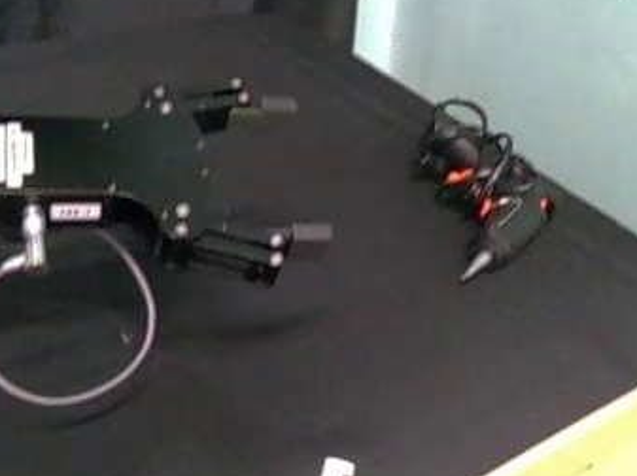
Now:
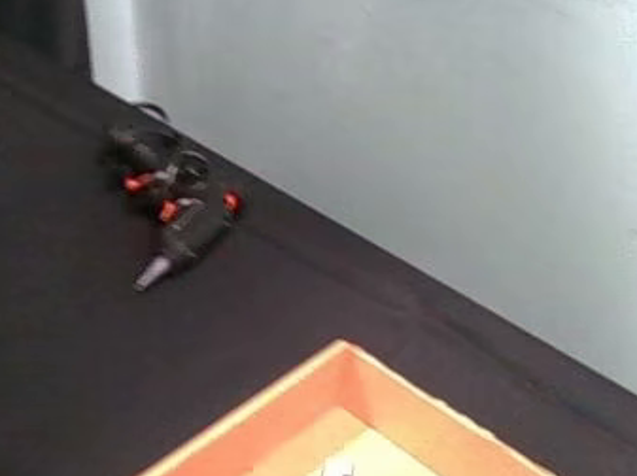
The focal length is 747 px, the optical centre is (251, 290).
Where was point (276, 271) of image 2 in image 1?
[591, 279]
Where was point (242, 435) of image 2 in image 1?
[599, 432]
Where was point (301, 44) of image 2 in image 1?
[581, 53]
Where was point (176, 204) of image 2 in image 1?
[494, 202]
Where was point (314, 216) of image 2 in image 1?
[623, 230]
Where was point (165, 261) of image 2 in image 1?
[488, 255]
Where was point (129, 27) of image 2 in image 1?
[389, 22]
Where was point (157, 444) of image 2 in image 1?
[495, 428]
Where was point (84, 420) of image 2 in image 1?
[423, 393]
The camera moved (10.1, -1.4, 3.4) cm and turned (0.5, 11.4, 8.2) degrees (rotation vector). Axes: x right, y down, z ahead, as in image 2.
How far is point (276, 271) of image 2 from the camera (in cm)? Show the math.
In image 1: (591, 279)
Lens distortion: small
Without the rotation = (591, 279) rotated by (-0.5, -11.4, -8.2) degrees = (421, 251)
Parallax in x = 421 - 276 = 145 px
Pixels from centre = 421 - 251 = 170 px
Depth = (focal length × move right - pixels from centre × move ahead) / parallax = (747 × 10.1 - 170 × 3.4) / 145 = (7544.7 - 578) / 145 = 6966.7 / 145 = 48.0 cm
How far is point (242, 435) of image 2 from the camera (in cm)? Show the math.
In image 1: (599, 432)
Lens distortion: small
Without the rotation = (599, 432) rotated by (-0.5, -11.4, -8.2) degrees = (448, 391)
Parallax in x = 448 - 242 = 206 px
Pixels from centre = 448 - 251 = 197 px
Depth = (focal length × move right - pixels from centre × move ahead) / parallax = (747 × 10.1 - 197 × 3.4) / 206 = (7544.7 - 669.8) / 206 = 6874.9 / 206 = 33.4 cm
